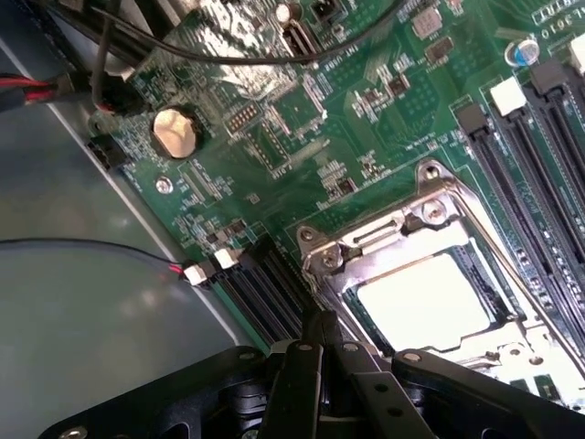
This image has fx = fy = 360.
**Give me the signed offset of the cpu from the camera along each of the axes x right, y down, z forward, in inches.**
(2.1, 1.2, 5.7)

